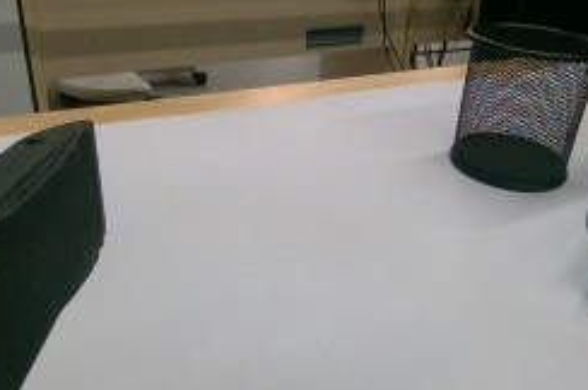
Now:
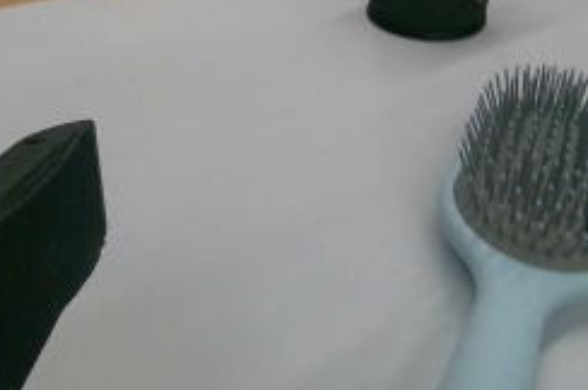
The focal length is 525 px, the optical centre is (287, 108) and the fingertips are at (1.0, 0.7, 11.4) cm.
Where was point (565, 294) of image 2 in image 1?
out of view
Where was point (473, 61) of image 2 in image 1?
[556, 214]
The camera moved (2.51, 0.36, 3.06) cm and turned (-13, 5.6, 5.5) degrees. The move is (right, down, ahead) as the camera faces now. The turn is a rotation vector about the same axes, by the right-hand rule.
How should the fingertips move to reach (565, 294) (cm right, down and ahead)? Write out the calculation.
Match in image 1: out of view, so can't triangulate
Depth ≈ 16.8 cm
Right of the camera = (x − centre x) × depth / focal length = (565 − 287) × 16.8 / 525 = 8.9 cm
Down from the camera = (y − centre y) × depth / focal length = (294 − 108) × 16.8 / 525 = 6.0 cm
From the fingertips = (right, down, depth) − fingertips = (8.9, 6.0, 16.8) − (1.0, 0.7, 11.4) = (7.9, 5.3, 5.4) cm
Between the fingers? no
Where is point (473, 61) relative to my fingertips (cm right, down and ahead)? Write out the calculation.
Match in image 1: (556, 214)
Lens distortion: small
With the camera's turn undone = (556, 214) rotated by (13, -5.6, -5.5) degrees = (494, 69)
Parallax in x = 494 − 473 = 21 px
Pixels from centre = 494 − 287 = 207 px
Depth = (focal length × move right − pixels from centre × move ahead) / parallax = (525 × 2.51 − 207 × 3.06) / 21 = (1317.75 − 633.42) / 21 = 684.33 / 21 = 32.6 cm
Right of the camera = (x − centre x) × depth / focal length = (473 − 287) × 32.6 / 525 = 11.5 cm
Down from the camera = (y − centre y) × depth / focal length = (61 − 108) × 32.6 / 525 = -2.9 cm
From the fingertips = (right, down, depth) − fingertips = (11.5, -2.9, 32.6) − (1.0, 0.7, 11.4) = (10.5, -3.6, 21.2) cm
Between the fingers? no
